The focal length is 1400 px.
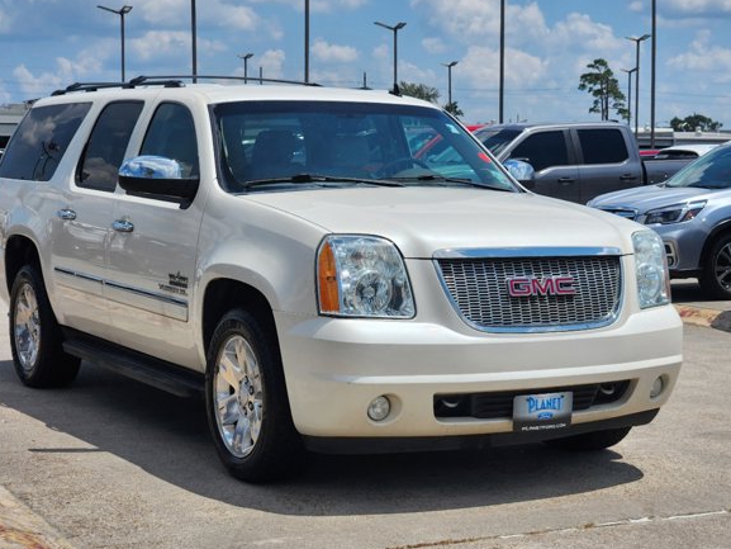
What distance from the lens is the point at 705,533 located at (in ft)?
18.4

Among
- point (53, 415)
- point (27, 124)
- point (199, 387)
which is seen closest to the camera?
point (199, 387)

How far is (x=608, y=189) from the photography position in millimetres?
19027

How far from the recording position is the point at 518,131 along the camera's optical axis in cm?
1893

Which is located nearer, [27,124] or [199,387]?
[199,387]

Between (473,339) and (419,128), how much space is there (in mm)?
2277

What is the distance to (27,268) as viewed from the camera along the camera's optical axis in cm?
911

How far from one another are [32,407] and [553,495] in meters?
3.59

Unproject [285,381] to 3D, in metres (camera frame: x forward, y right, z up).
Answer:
(6.10, -0.35, -0.46)

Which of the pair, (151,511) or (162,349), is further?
(162,349)

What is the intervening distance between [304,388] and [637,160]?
1426 centimetres

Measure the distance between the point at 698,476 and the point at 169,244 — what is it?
285cm

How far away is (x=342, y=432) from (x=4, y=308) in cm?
856

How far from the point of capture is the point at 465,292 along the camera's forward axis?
6020mm

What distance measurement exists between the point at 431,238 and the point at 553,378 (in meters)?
0.81

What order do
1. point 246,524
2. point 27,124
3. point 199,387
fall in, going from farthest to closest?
point 27,124 → point 199,387 → point 246,524

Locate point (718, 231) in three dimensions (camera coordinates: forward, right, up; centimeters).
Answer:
(1451, 366, 45)

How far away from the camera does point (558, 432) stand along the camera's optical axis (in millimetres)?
6276

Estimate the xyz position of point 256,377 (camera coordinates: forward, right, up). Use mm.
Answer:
(6326, -491, -462)

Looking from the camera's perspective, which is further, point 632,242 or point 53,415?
point 53,415

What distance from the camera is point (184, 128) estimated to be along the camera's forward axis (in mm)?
7511

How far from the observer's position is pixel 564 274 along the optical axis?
6240mm

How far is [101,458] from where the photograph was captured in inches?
278
